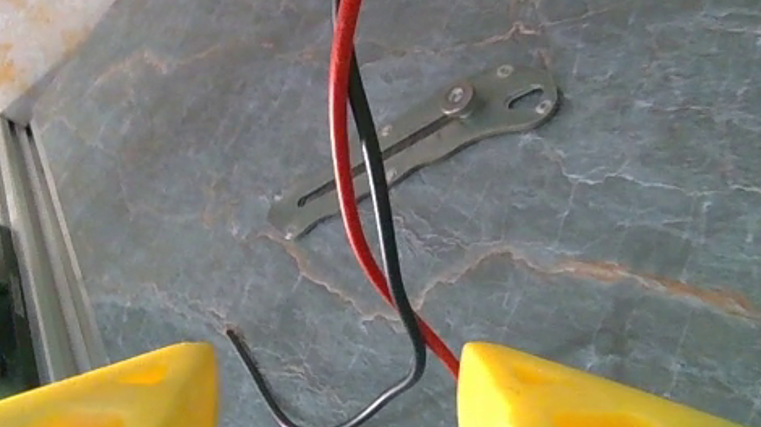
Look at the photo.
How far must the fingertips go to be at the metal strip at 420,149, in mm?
163 millimetres
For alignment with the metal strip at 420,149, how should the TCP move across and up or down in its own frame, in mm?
right by 32 millimetres and down by 42 millimetres
